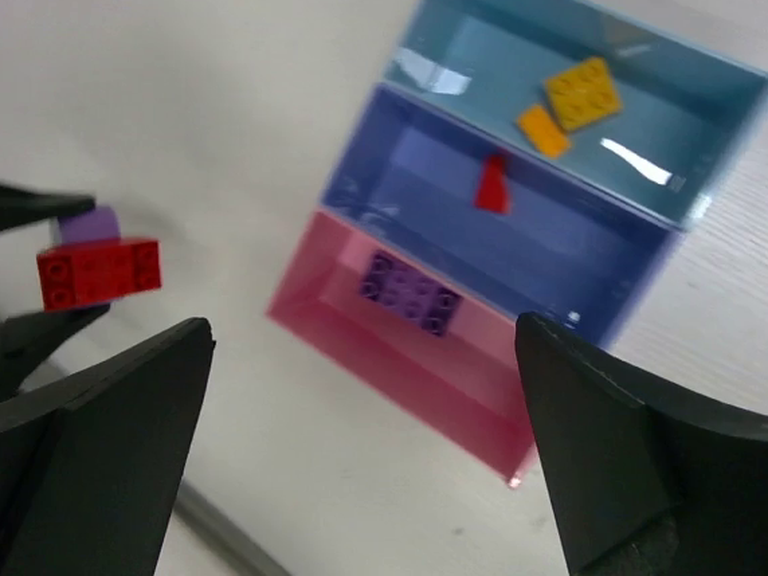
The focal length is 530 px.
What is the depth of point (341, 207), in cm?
30.8
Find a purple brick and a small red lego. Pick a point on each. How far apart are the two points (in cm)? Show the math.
Purple brick: pixel (410, 292), depth ≈ 33.1 cm
Small red lego: pixel (494, 184), depth ≈ 31.3 cm
Difference in the image plane ≈ 8.1 cm
Depth difference = 33.1 - 31.3 = 1.8 cm
Distance = sqrt(difference in the image plane^2 + depth difference^2) = sqrt(8.1^2 + 1.8^2) = 8.3 cm
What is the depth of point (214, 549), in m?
0.42
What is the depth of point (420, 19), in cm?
27.6
